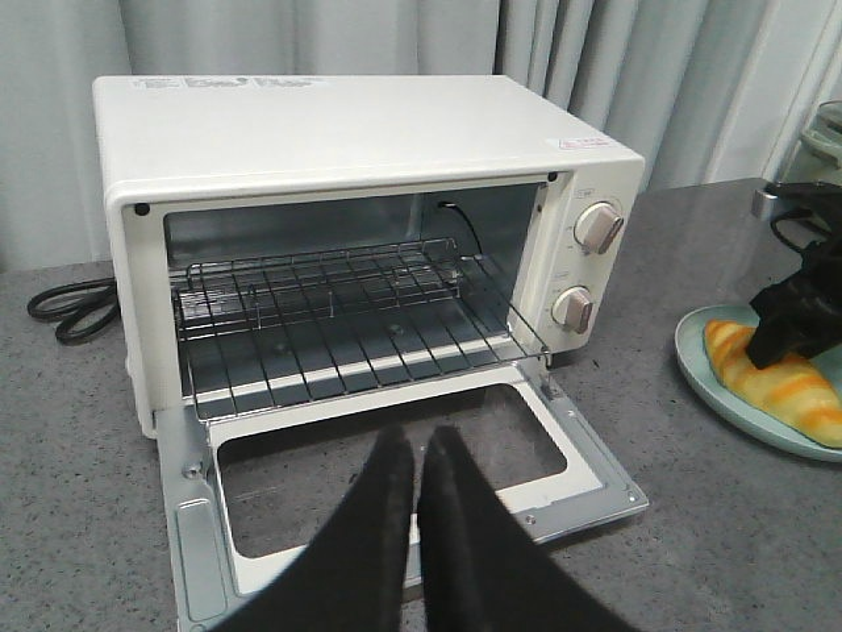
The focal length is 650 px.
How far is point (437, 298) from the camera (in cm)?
58.7
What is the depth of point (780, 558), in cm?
43.7
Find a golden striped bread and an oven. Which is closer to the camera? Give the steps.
Golden striped bread: pixel (791, 389), depth ≈ 53.6 cm
Oven: pixel (351, 256), depth ≈ 59.5 cm
Depths: 53.6 < 59.5
Answer: golden striped bread
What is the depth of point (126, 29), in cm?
55.7
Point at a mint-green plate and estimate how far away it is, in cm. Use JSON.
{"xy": [743, 415], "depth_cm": 54.6}
